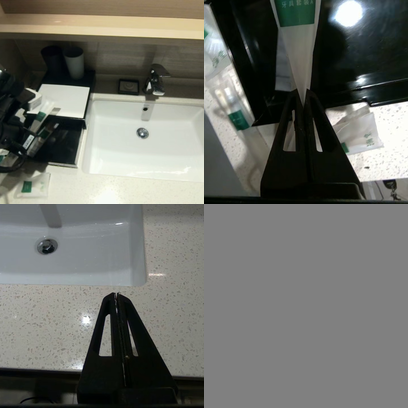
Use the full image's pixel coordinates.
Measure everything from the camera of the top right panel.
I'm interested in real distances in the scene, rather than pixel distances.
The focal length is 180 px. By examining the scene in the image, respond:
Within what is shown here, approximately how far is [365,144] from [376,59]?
0.103 meters

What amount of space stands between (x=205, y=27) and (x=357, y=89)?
192 mm

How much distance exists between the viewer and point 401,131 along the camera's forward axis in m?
0.246

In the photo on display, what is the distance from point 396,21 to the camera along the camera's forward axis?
203 mm

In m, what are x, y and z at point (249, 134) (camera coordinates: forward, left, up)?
(0.262, 0.083, -0.047)

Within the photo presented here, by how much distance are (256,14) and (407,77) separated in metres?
0.186

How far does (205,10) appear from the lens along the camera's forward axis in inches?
7.91

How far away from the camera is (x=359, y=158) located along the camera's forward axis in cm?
26.7

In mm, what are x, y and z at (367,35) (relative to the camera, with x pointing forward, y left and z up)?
(210, -66, 72)

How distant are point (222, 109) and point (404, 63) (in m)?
0.233

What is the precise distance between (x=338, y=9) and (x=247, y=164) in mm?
249

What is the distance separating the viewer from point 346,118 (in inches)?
9.77

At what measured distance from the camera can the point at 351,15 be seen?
20.4cm

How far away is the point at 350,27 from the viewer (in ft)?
0.685

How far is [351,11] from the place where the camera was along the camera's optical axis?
7.99 inches

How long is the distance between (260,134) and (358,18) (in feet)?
0.627

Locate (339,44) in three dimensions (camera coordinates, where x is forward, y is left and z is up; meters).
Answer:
(0.217, -0.037, 0.065)

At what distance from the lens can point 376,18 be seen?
203 mm
